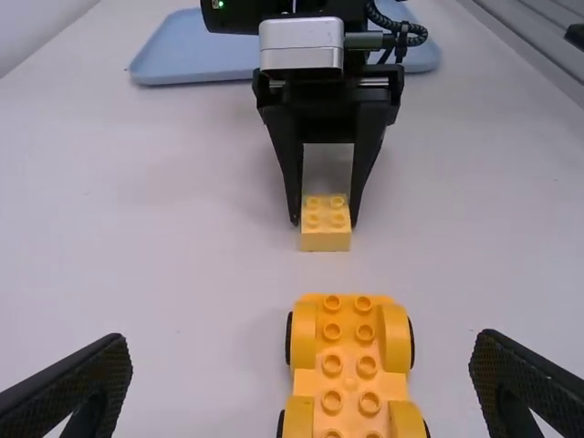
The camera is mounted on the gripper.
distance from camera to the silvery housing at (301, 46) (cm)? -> Looks like 17.2cm.
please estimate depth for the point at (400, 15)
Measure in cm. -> The depth is 55.6cm.
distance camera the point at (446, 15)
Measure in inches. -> Roughly 22.4in.
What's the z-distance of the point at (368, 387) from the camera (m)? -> Looks like 0.159m.
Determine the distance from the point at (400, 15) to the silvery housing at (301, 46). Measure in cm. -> I get 48.0cm.
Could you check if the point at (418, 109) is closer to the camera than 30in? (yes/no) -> yes
